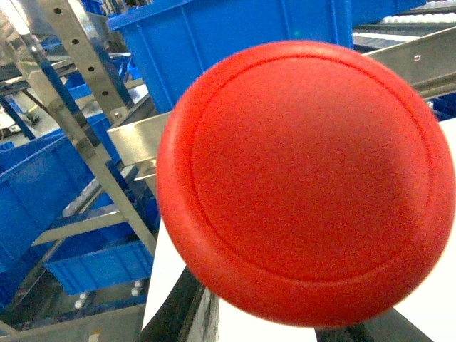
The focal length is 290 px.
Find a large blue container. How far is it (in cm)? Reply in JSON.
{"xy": [235, 36], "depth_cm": 41.2}
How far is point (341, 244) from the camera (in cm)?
5.9
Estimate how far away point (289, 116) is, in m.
0.065
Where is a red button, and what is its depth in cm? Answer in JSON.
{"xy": [306, 182], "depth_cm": 6.2}
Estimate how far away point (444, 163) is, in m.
0.062
